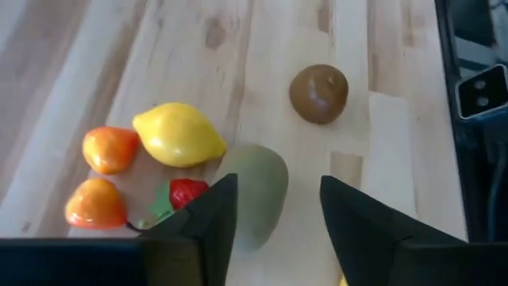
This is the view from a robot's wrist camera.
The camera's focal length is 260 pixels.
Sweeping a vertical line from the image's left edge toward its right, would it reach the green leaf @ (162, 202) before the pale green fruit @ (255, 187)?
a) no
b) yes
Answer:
b
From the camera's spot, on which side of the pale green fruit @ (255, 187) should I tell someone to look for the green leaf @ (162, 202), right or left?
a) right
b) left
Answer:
b
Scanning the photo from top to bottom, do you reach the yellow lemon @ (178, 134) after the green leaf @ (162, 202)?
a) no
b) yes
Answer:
a
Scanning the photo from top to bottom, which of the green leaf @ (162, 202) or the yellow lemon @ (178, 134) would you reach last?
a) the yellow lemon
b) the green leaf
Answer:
b
